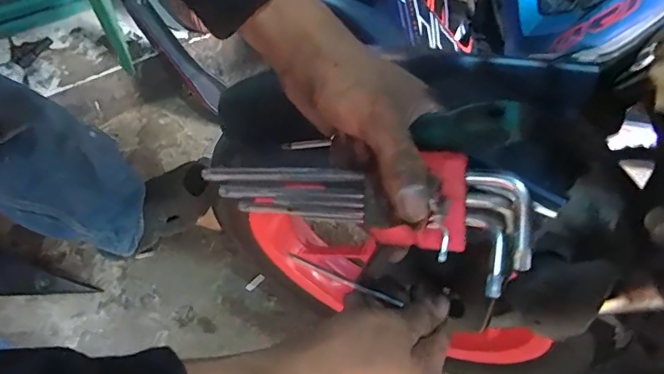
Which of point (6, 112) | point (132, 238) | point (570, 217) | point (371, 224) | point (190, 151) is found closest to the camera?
point (371, 224)

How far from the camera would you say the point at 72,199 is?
26.49 inches

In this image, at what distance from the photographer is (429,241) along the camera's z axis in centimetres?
24.7

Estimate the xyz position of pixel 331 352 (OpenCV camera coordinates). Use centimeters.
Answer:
(0.0, 9.4, 26.0)

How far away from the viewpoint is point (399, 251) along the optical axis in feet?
0.875

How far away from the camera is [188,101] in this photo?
984mm

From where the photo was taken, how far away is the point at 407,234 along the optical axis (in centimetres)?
25.1

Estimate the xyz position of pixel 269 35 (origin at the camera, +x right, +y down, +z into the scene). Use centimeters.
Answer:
(-3.4, -8.3, 25.0)

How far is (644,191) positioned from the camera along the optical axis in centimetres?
37.2

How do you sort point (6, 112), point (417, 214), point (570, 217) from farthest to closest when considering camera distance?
1. point (6, 112)
2. point (570, 217)
3. point (417, 214)

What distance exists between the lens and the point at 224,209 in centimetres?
60.7

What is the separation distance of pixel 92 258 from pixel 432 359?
0.733 meters

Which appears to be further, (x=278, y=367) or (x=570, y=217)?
(x=570, y=217)

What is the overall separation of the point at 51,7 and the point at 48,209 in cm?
51.5

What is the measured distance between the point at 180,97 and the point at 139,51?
11.9 centimetres

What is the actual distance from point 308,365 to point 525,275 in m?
0.152

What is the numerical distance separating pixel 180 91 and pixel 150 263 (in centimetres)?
37.1

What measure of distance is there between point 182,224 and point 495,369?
537 mm

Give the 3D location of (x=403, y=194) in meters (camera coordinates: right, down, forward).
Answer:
(0.036, 0.004, 0.228)

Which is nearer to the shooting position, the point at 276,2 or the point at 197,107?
the point at 276,2

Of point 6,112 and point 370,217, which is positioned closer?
point 370,217

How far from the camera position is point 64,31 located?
0.966 meters

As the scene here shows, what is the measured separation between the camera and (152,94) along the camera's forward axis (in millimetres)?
975
